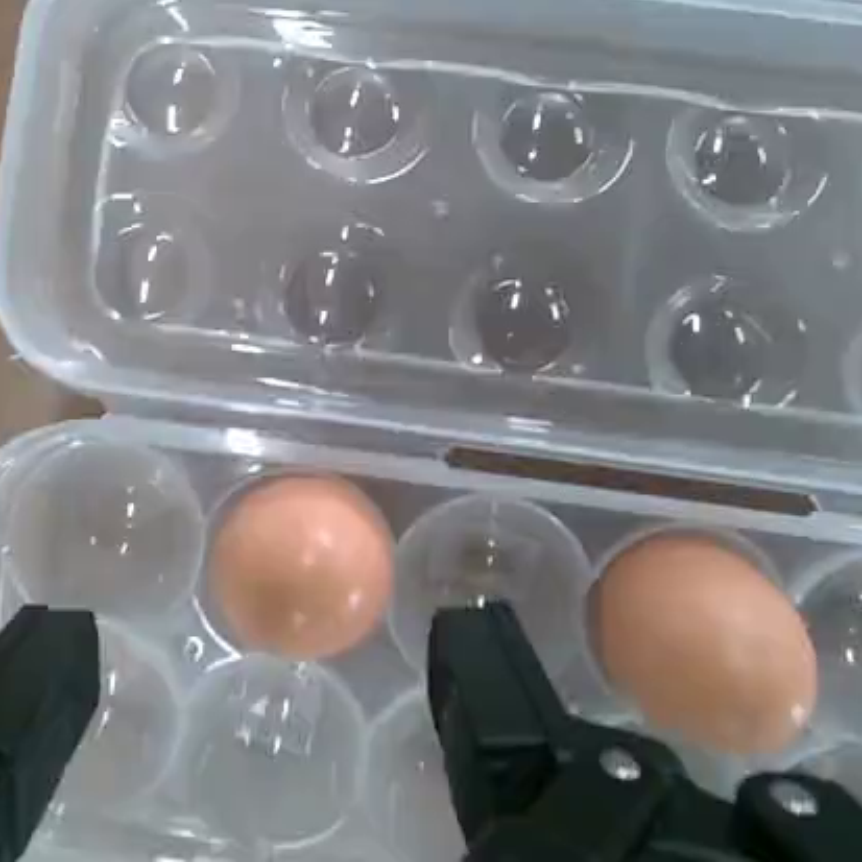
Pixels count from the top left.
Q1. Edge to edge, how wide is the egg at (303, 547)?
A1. ~41 mm

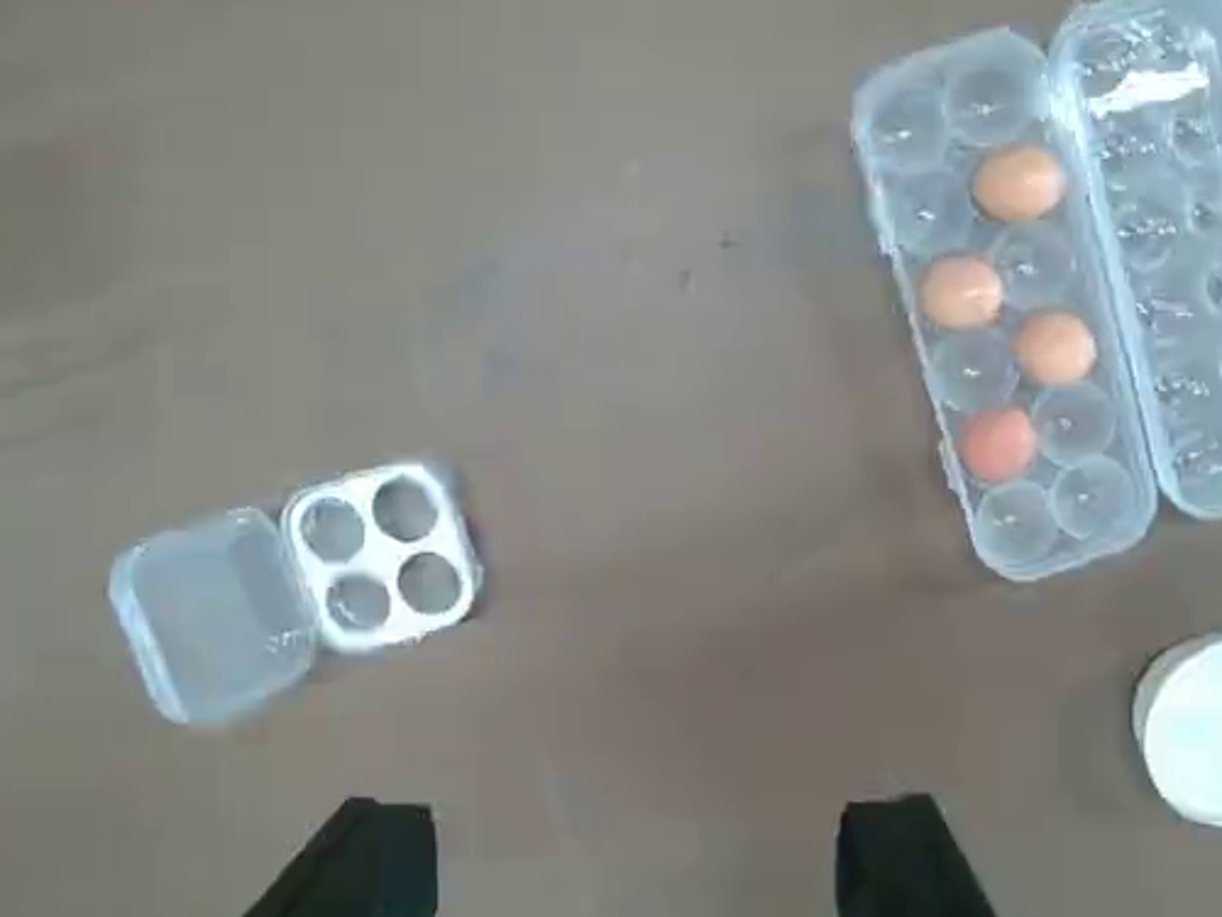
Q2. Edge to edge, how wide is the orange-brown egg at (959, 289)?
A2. ~43 mm

